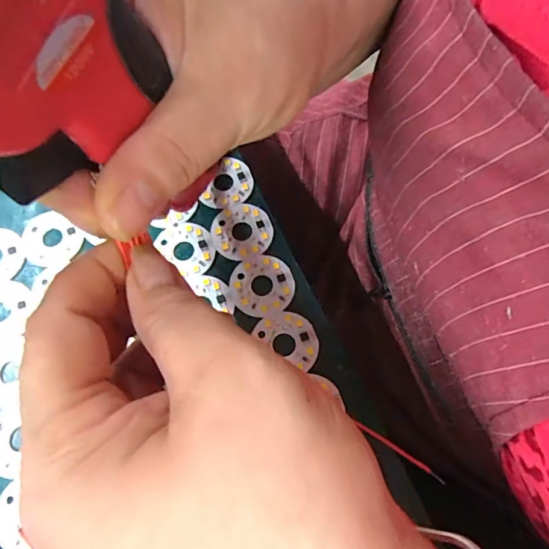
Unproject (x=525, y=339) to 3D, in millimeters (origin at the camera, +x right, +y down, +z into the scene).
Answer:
(90, 24, 157)

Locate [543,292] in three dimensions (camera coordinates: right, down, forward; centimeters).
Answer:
(9.2, 0.6, 15.1)

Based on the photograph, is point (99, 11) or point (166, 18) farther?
point (166, 18)

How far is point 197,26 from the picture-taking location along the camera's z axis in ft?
0.420

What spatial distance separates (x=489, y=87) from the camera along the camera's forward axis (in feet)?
0.511

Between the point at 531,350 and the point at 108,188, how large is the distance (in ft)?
0.499

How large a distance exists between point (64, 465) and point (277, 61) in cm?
12.7

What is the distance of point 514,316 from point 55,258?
6.42 inches

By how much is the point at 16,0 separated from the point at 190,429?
90 mm

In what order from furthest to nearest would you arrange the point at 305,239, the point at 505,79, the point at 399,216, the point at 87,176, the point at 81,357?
the point at 305,239
the point at 399,216
the point at 505,79
the point at 87,176
the point at 81,357

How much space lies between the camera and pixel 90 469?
0.289ft

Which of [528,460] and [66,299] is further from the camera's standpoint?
[528,460]

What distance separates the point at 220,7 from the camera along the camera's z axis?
0.425 ft

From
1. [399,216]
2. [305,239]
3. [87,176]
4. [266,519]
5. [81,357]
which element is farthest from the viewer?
[305,239]

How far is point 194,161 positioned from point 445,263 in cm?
11.5

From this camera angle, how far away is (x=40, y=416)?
0.317 ft

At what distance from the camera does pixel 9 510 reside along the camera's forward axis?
175 millimetres

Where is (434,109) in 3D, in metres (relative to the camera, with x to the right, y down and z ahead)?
(0.065, -0.067, 0.179)

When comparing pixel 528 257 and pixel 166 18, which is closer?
pixel 166 18

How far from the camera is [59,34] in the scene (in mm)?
92

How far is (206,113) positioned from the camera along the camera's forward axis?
0.428ft

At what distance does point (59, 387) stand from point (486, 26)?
17.5 centimetres

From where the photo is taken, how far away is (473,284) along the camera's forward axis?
17.3cm
